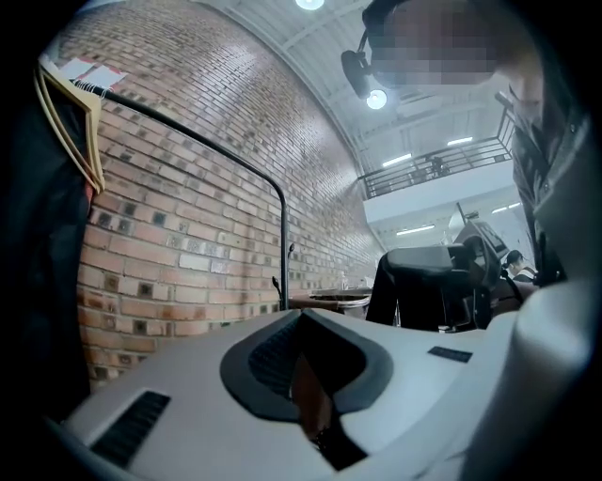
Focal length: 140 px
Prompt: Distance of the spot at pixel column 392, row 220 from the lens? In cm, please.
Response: 369.8 cm

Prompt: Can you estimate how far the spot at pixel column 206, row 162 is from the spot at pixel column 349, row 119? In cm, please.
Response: 521.5 cm

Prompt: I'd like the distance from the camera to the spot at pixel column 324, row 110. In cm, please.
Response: 297.1 cm

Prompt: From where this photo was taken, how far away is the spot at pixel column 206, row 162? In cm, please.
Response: 54.2 cm

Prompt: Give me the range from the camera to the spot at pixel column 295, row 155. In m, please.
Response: 1.222 m

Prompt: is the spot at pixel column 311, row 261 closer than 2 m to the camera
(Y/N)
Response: Y

